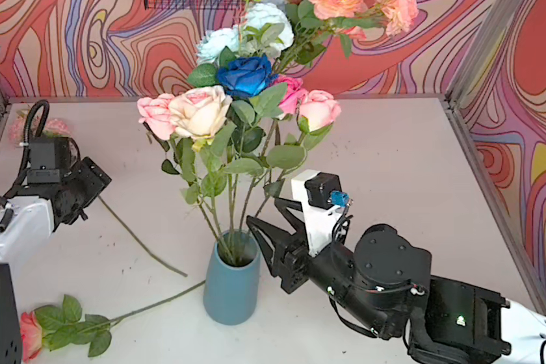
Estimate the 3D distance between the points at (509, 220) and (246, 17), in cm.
82.6
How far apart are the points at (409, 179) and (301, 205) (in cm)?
66.4
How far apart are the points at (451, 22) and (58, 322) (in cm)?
108.0
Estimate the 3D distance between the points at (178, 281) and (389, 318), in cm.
51.5
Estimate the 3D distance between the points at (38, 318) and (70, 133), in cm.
45.7
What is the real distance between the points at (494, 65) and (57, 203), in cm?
104.3
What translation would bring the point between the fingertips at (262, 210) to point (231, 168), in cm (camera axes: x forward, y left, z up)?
0.9, 4.1, 5.5
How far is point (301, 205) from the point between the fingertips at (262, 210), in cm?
10.8
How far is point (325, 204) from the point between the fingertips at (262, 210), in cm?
13.6
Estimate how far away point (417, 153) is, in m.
1.14
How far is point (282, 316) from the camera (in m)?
0.88
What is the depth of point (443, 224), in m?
1.02
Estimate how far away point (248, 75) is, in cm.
58.5
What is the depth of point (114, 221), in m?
1.00
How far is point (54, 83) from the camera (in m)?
1.23
